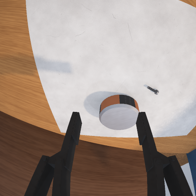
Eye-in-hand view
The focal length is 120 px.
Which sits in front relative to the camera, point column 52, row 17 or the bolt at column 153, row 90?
Point column 52, row 17, it seems.
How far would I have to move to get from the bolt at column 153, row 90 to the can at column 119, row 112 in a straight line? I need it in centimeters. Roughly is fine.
Approximately 8 cm.
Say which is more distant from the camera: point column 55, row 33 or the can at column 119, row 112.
The can at column 119, row 112.
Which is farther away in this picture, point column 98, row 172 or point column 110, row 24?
Point column 98, row 172, it's more distant.
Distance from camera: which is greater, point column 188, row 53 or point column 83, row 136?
Point column 83, row 136, it's more distant.
